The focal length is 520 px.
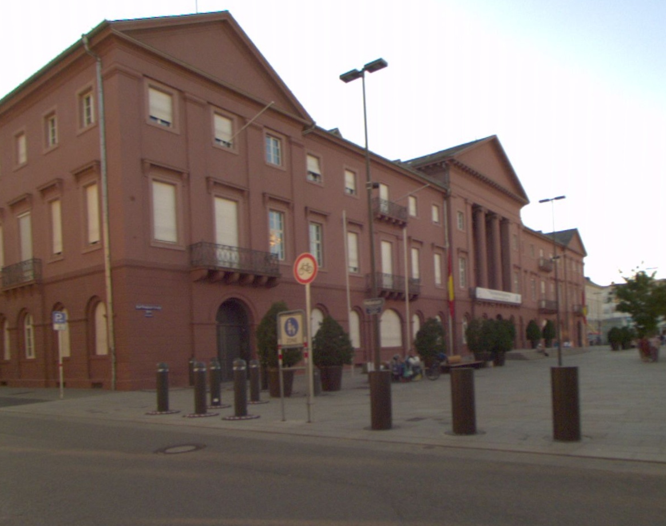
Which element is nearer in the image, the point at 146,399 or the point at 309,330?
the point at 146,399

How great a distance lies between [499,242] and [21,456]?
51998 millimetres

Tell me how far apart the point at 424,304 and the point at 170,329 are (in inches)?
891

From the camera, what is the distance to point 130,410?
15062 millimetres

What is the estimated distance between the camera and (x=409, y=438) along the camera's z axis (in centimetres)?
833

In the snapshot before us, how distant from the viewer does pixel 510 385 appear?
17.8 metres

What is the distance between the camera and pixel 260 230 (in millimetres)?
27131

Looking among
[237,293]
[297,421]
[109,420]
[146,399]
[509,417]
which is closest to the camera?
[509,417]

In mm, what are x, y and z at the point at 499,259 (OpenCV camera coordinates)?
(16818, -340, 51702)

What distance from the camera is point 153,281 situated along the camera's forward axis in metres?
22.1

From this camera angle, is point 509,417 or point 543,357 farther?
point 543,357

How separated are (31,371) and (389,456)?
81.2 ft

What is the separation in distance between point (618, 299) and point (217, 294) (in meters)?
24.9

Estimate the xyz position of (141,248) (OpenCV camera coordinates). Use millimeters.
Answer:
(-7621, -465, 21926)

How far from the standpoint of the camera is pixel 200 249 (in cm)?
2400

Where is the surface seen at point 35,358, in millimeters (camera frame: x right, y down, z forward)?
(-14364, 4718, 25934)

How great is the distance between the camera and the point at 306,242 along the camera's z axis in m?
29.9

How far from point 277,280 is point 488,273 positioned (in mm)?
35175

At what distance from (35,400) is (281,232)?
1407 cm

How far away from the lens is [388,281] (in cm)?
3691

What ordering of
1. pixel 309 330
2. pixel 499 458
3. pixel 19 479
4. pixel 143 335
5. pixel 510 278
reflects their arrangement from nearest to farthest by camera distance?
pixel 499 458
pixel 19 479
pixel 143 335
pixel 309 330
pixel 510 278

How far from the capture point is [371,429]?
9694mm

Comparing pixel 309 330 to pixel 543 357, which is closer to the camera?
pixel 309 330
